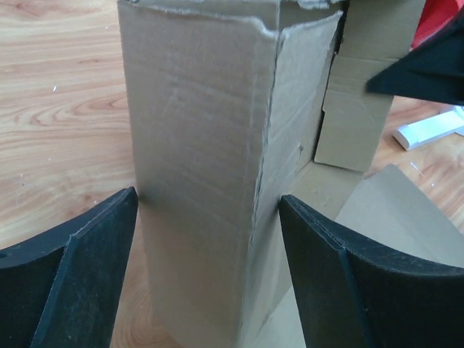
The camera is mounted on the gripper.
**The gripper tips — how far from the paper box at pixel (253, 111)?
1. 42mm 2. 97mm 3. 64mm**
3.

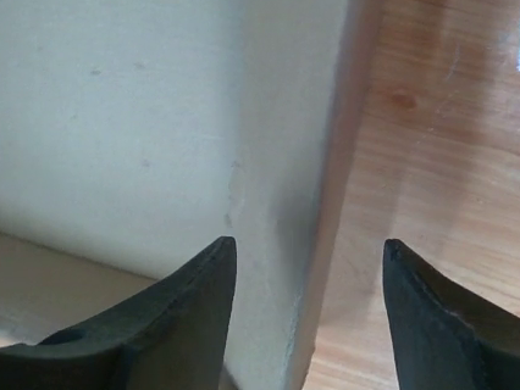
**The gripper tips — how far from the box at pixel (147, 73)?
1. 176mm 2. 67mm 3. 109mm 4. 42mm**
3.

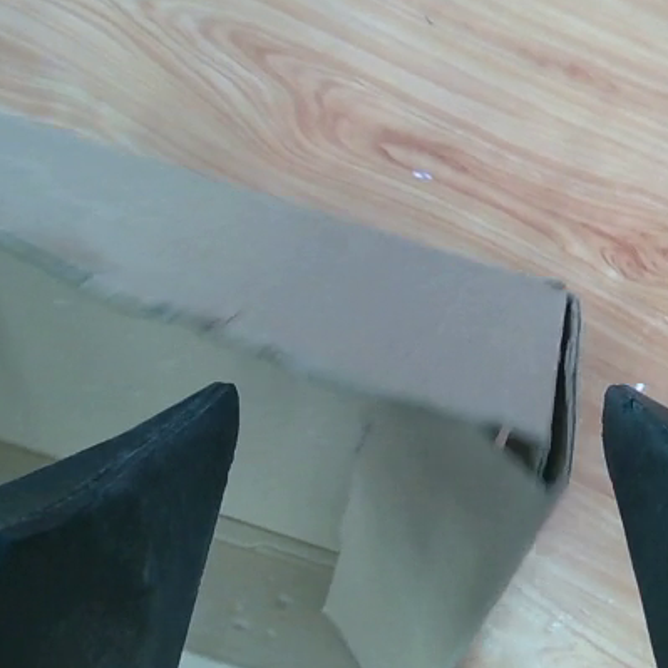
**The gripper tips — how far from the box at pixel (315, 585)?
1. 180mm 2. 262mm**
1.

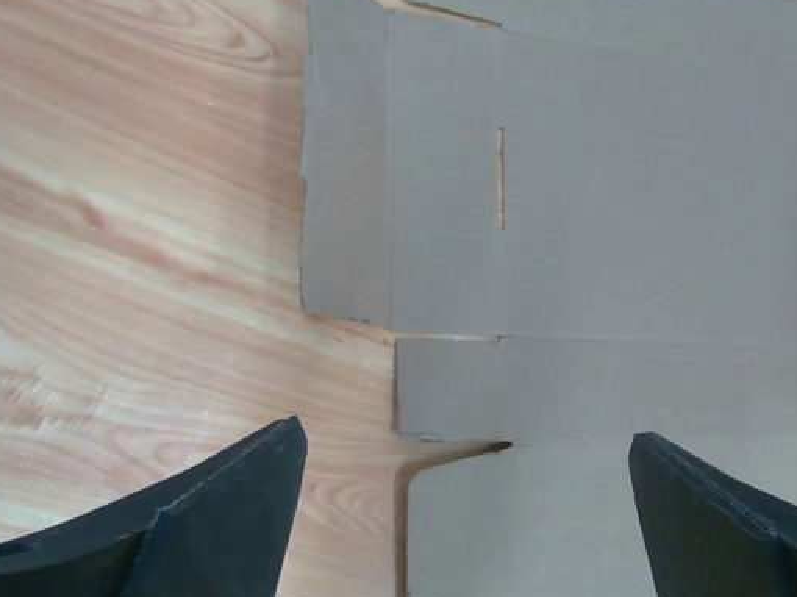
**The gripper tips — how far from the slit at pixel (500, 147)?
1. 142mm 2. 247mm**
2.

